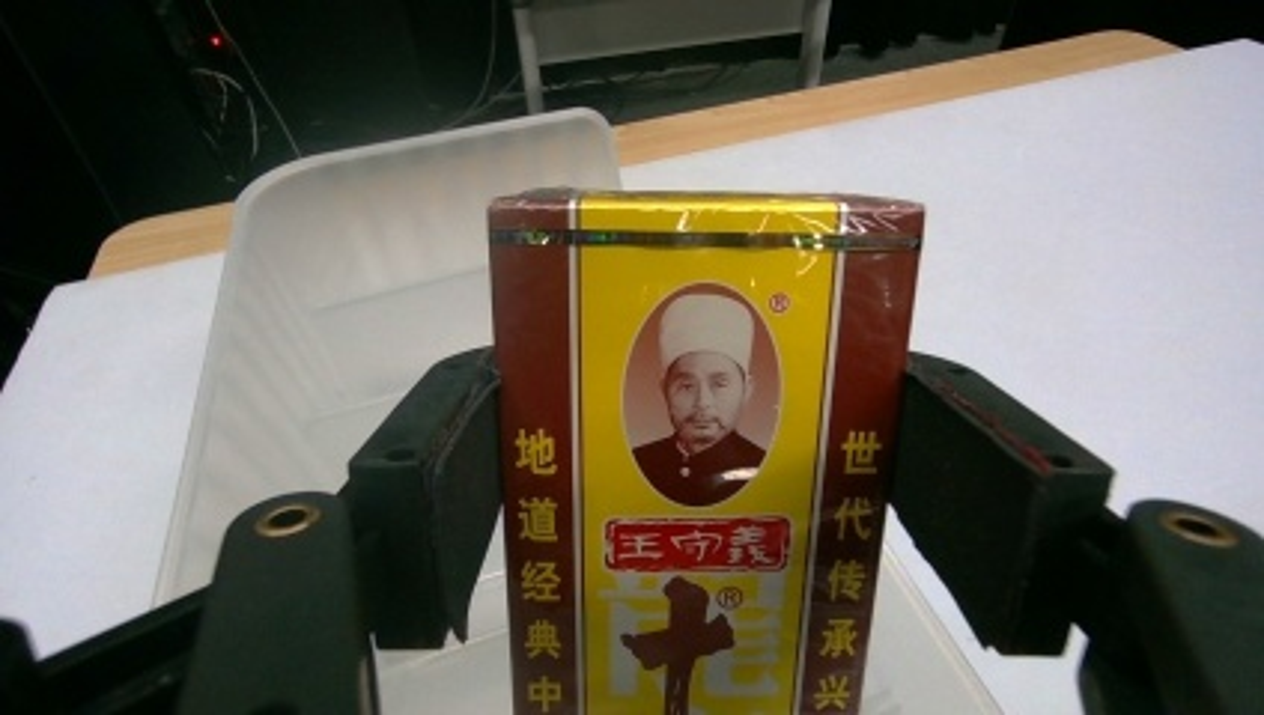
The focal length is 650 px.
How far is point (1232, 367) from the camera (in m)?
0.253
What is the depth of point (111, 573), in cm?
20.9
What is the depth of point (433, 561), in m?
0.067
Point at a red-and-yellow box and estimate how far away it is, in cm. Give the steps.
Position in the image: (702, 448)
Edges: (502, 452), (889, 452)
Size in pixels = 889 - 502 = 387 px
Physical size ≈ 5.2 cm
Distance = focal length * physical size / size in pixels = 650 * 5.2 / 387 = 8.7 cm
